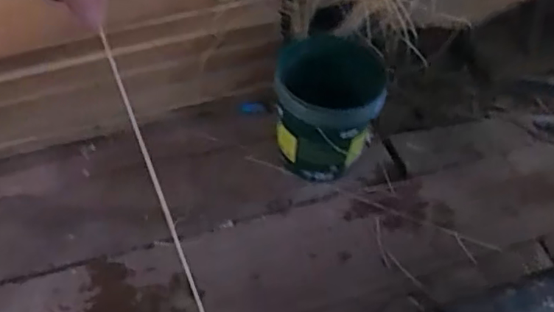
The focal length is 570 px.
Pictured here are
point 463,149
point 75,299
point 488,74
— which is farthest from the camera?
point 488,74

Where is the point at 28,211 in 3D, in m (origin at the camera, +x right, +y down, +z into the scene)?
(-0.651, 0.146, 1.482)

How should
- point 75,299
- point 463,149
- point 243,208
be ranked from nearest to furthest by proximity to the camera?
1. point 75,299
2. point 243,208
3. point 463,149

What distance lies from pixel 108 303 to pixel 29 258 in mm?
273

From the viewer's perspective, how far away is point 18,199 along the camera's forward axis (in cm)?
149.8

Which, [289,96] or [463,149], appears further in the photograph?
[463,149]

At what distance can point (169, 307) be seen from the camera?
134.8 centimetres

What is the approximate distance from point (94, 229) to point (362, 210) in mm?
718

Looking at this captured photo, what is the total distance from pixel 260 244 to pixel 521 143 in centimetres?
85.4

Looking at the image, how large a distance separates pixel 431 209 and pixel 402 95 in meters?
0.618

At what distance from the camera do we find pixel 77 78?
60.73 inches

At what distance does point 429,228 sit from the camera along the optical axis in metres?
1.546

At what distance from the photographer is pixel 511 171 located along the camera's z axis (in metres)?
1.643

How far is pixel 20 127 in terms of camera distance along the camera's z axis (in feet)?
5.131

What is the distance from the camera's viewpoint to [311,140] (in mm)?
1513

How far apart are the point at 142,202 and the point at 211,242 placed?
21.8 centimetres

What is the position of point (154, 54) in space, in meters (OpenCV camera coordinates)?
(-0.343, -0.283, 1.582)

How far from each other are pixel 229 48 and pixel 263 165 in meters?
0.358

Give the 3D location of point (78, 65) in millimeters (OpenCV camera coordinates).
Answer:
(-537, -244, 1531)

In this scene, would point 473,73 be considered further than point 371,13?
Yes

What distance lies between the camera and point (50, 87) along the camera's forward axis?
1.527 meters

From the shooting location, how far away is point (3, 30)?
1.605 m

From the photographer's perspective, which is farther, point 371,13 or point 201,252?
point 371,13
